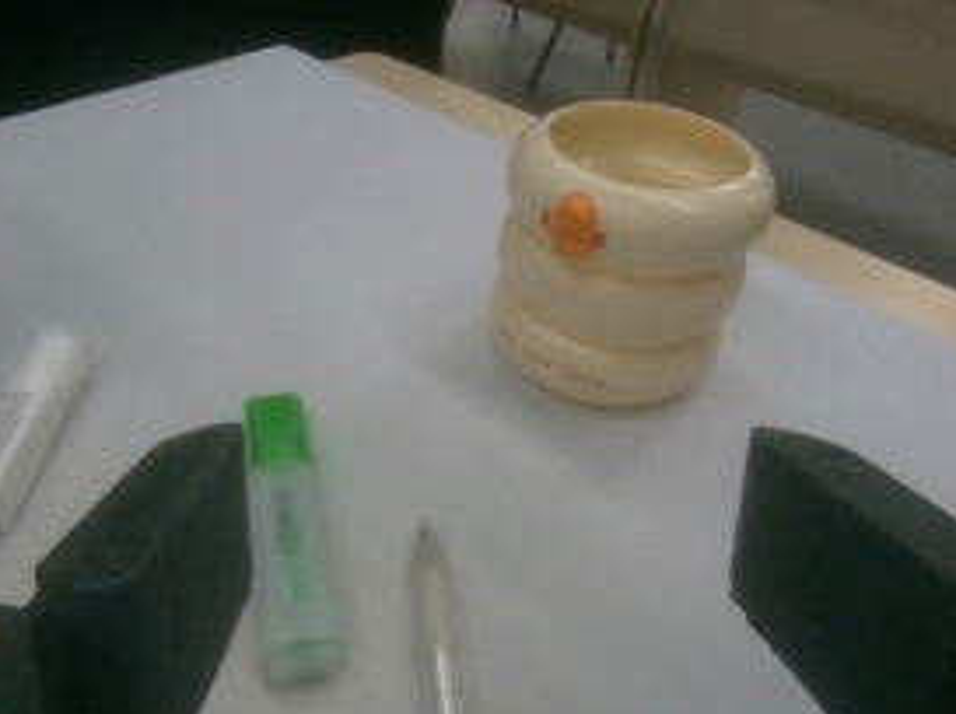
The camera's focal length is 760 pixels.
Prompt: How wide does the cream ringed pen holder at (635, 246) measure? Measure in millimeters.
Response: About 97 millimeters

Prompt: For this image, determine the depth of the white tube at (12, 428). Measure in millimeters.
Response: About 271 millimeters

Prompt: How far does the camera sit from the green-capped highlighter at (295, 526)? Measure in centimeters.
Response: About 25 centimeters

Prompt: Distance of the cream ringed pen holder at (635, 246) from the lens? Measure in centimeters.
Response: About 27 centimeters

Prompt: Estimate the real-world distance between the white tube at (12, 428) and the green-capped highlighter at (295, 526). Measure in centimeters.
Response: About 11 centimeters

